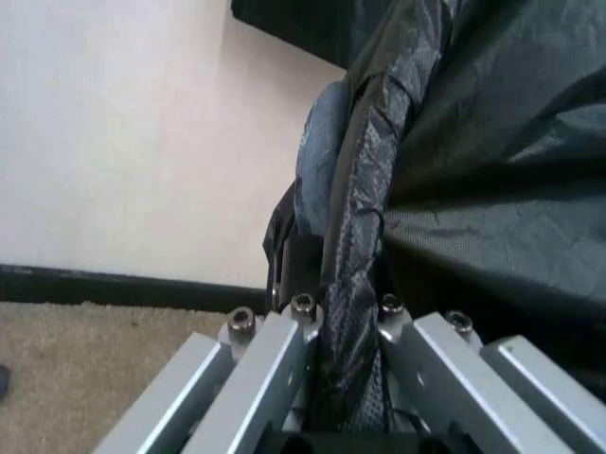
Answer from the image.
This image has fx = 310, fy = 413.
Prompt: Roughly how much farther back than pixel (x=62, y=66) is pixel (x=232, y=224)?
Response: It's 6.8in farther away.

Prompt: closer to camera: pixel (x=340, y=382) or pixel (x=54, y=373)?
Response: pixel (x=340, y=382)

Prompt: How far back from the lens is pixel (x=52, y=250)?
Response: Estimated at 17.8in.

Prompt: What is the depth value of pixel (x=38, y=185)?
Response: Maybe 16.0in.

